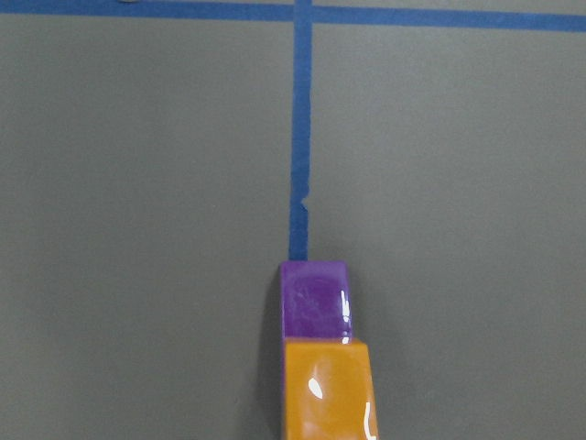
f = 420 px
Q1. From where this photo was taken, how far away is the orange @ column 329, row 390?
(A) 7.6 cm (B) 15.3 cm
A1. B

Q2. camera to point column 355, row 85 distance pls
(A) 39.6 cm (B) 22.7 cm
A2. B

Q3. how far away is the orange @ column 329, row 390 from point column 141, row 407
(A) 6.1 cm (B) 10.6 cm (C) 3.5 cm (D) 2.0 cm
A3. B

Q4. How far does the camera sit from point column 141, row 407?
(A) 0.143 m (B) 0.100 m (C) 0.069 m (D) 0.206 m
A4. D

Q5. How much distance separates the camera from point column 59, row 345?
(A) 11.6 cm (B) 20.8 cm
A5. B

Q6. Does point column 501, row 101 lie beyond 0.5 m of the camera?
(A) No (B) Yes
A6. A

